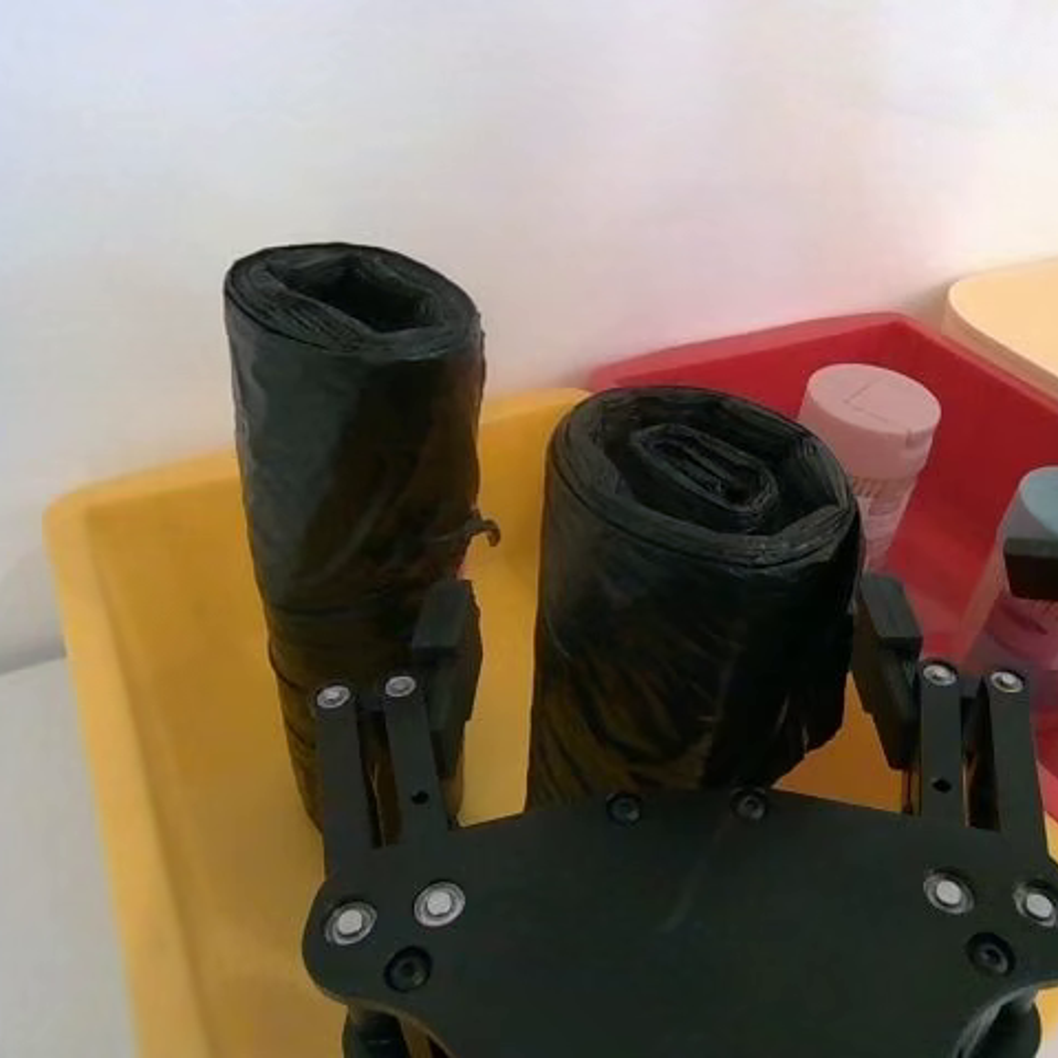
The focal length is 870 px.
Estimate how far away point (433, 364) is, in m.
0.161
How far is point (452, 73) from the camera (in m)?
0.261
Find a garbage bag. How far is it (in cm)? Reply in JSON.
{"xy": [355, 342], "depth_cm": 15.7}
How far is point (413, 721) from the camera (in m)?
0.144
